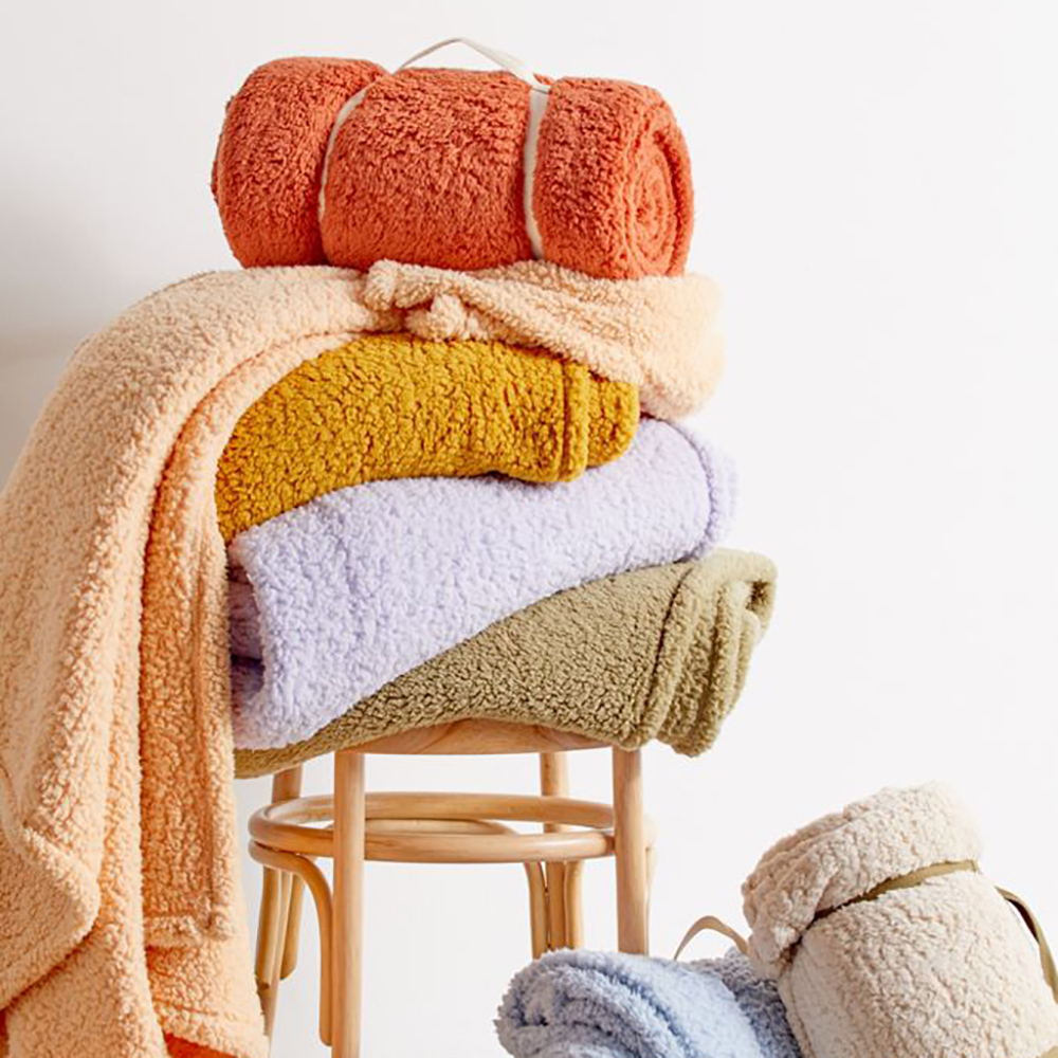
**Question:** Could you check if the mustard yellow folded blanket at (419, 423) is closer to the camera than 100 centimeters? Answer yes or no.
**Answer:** no

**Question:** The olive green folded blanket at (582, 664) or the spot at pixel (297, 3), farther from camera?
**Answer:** Depth comparison of the olive green folded blanket at (582, 664) and the spot at pixel (297, 3): the farther is the spot at pixel (297, 3).

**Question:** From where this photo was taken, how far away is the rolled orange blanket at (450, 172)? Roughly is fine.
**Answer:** Measured from the camera, the rolled orange blanket at (450, 172) is 235 centimeters away.

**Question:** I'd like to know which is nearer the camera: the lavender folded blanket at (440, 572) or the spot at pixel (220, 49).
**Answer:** Between the spot at pixel (220, 49) and the lavender folded blanket at (440, 572), the nearer to the camera turns out to be the lavender folded blanket at (440, 572).

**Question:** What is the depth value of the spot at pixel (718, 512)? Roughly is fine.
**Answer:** The camera is separated from the spot at pixel (718, 512) by 247 centimeters.

